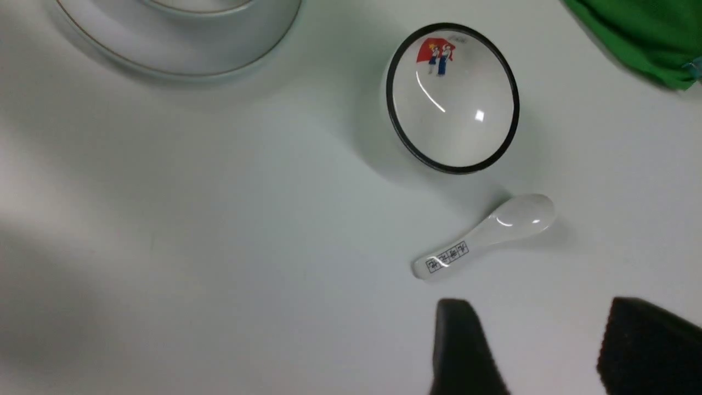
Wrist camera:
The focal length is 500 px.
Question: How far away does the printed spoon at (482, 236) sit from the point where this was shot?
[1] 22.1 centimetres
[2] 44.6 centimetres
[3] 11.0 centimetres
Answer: [2]

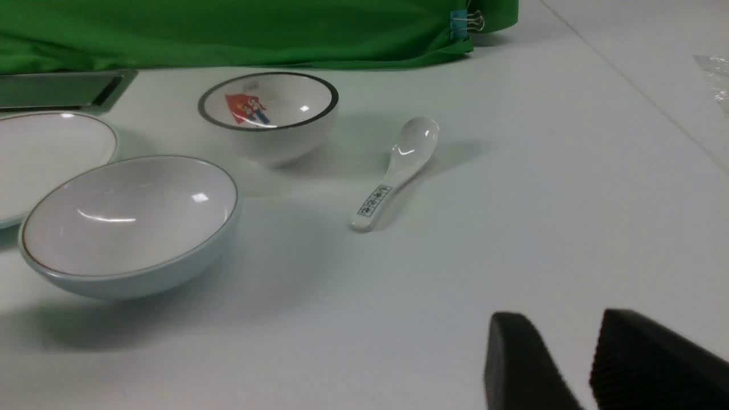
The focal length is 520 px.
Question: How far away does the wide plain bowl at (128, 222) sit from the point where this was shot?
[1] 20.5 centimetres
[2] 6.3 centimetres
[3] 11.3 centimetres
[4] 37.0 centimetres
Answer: [4]

